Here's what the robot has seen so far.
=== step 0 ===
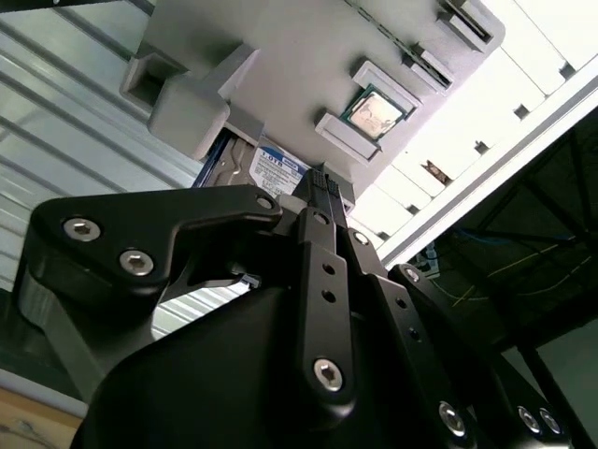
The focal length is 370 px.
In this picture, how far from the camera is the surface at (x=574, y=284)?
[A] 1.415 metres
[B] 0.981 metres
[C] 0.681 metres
A

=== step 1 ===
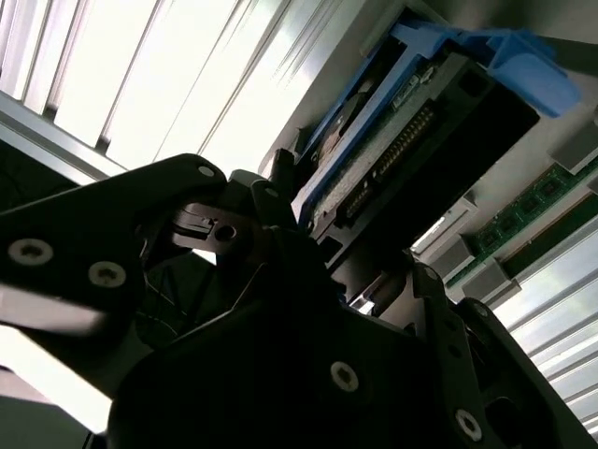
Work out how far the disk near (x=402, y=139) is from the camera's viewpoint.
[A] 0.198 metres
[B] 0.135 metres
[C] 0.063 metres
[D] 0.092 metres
D

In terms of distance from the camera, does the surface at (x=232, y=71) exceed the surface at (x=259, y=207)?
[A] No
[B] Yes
B

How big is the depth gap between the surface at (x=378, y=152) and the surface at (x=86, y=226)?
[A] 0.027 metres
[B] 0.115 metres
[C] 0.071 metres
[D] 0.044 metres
A

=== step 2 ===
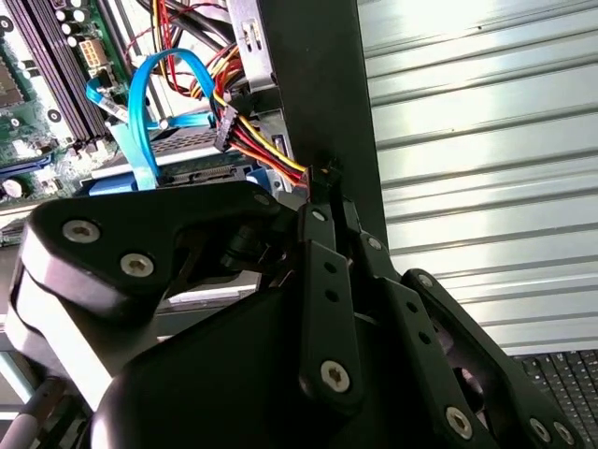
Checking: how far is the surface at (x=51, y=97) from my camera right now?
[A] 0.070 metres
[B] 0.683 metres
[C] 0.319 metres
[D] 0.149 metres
C

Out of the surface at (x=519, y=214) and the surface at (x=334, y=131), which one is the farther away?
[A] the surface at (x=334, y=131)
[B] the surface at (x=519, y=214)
B

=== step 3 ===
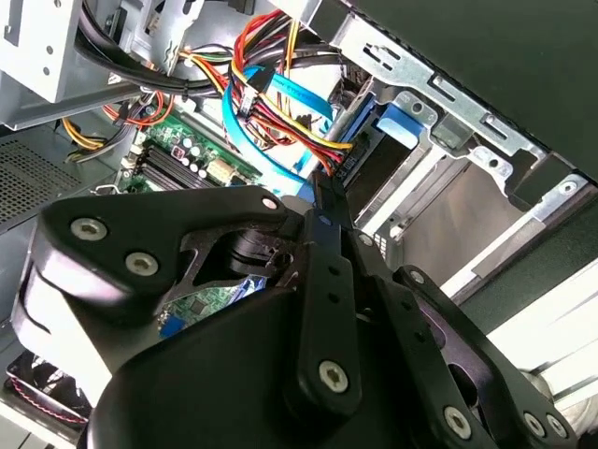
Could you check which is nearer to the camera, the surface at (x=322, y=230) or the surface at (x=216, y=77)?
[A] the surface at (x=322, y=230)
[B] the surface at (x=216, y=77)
A

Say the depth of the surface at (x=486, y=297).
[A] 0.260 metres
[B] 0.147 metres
B

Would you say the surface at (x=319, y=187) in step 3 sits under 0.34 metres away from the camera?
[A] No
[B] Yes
B

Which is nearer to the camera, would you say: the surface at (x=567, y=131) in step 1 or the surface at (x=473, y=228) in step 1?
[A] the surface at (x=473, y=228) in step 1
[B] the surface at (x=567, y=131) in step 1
B

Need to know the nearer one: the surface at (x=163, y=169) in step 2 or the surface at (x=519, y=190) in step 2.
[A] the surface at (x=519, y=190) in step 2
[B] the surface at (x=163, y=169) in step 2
B

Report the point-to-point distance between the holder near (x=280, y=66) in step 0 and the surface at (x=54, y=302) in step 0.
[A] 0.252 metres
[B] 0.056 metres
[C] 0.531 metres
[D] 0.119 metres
A

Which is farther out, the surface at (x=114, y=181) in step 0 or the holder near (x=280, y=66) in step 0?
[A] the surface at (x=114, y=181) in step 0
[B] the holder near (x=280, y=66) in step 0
A

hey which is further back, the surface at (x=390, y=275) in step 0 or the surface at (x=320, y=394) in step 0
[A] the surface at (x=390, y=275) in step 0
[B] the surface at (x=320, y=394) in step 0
A

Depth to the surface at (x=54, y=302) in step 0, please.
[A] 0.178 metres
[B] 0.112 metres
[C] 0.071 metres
C

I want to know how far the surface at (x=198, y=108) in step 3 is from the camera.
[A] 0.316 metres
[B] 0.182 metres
A

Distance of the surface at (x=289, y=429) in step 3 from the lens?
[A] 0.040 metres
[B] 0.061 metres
B

